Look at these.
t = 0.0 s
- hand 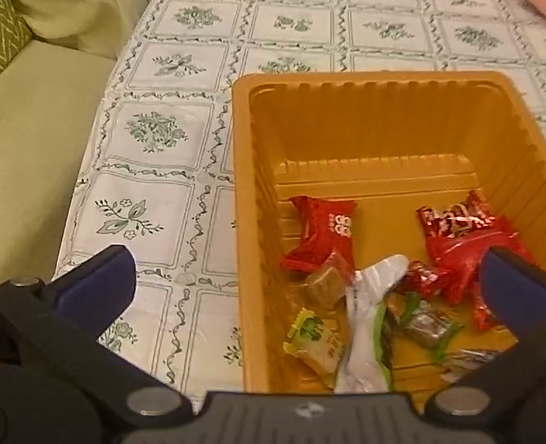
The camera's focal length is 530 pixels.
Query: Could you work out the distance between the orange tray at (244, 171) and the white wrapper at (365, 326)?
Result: 0.115 m.
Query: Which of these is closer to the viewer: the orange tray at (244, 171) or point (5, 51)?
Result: The orange tray at (244, 171).
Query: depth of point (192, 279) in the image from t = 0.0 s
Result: 0.343 m.
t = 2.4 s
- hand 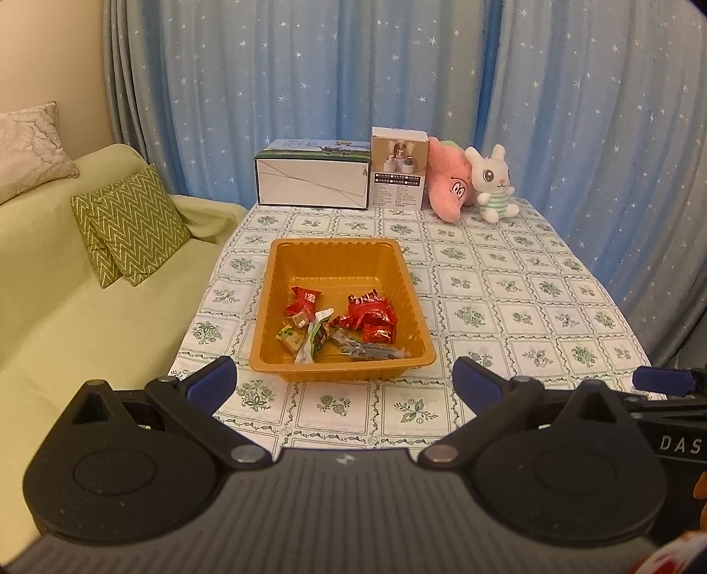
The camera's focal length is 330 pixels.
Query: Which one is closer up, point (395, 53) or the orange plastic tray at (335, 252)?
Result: The orange plastic tray at (335, 252).
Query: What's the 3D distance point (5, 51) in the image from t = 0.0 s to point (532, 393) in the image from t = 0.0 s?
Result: 1.186 m.
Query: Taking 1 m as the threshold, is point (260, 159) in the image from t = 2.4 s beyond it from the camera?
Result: No.
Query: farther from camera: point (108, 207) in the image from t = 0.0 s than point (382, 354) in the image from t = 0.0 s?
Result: Yes.
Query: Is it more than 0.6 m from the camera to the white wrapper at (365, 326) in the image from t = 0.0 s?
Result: No.
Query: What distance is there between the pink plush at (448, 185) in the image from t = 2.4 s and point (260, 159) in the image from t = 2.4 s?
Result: 0.462 m.
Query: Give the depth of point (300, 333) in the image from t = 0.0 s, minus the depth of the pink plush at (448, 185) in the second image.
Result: -0.471 m.
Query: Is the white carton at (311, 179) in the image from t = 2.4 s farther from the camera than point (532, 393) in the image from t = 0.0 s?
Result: Yes.
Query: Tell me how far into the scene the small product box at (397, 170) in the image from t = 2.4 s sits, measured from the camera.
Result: 0.753 m.
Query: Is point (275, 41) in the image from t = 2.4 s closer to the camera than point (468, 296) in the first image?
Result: No.
